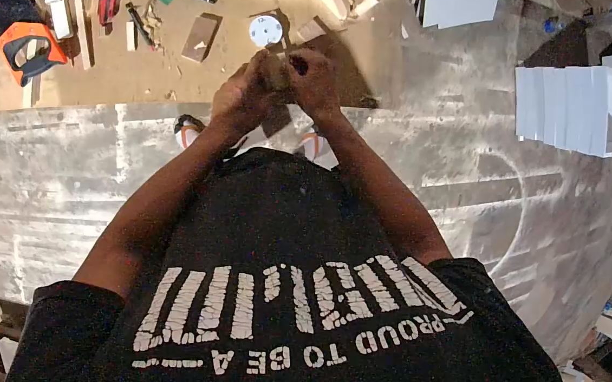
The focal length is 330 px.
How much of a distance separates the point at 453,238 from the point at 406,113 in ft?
2.524

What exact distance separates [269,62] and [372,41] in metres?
0.218

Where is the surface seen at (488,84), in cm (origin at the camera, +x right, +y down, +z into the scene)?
(103.7, -55.3, 159.0)

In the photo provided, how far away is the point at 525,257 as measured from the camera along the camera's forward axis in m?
2.002

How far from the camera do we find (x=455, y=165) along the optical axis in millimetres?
1609

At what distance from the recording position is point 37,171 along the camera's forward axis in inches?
49.15

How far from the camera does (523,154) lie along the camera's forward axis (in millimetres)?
1661

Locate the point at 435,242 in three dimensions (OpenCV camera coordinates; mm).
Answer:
(158, 64, 380)

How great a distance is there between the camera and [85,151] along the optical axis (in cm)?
130.0

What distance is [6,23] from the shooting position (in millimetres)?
383

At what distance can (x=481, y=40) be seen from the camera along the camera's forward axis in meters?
1.458

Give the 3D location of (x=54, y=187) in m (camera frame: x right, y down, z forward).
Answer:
(-1.217, 0.008, 1.294)

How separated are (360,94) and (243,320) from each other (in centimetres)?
49.8

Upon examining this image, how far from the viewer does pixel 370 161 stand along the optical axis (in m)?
0.456

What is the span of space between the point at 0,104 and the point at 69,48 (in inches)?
9.60

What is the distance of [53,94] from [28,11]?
0.622ft

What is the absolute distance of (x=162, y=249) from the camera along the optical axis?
0.292 metres

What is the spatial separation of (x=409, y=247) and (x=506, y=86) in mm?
1820
